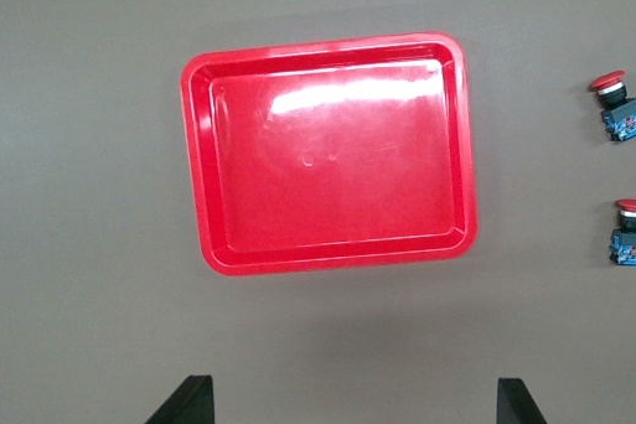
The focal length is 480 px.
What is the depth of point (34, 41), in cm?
57.9
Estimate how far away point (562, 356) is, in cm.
61.0
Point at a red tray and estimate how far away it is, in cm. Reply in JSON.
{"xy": [329, 148], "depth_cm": 58.7}
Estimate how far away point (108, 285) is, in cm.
61.0
